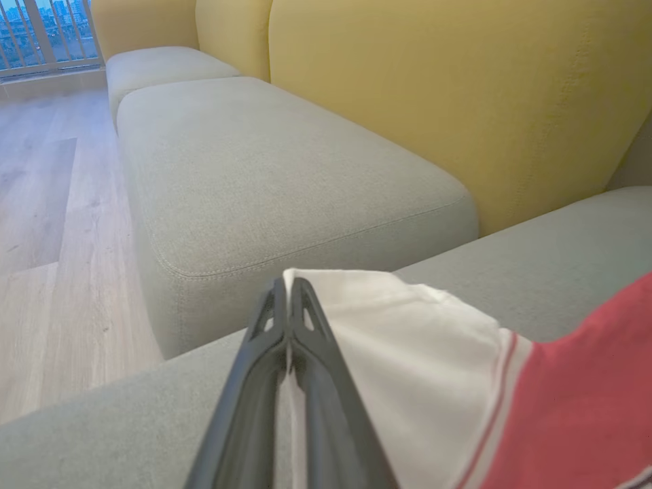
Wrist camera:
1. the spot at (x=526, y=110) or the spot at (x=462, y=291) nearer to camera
The spot at (x=462, y=291) is closest.
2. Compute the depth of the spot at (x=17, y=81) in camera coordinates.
About 246.6 centimeters.
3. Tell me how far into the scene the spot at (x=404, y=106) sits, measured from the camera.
Looks like 75.6 centimeters.
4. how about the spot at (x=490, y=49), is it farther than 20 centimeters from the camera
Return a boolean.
true
